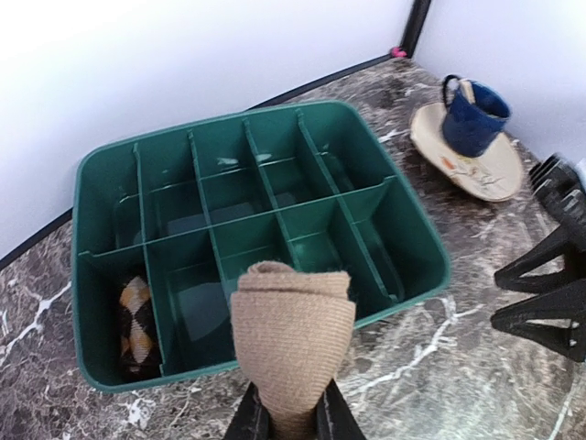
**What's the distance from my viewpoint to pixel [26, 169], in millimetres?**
264 millimetres, roughly.

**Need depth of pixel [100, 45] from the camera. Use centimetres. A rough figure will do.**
Looks like 24 centimetres.

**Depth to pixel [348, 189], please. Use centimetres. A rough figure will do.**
38 centimetres.

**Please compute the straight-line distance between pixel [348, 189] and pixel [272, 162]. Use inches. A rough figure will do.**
Somewhere around 4 inches.

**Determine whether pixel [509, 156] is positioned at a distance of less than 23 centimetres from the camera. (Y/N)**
N

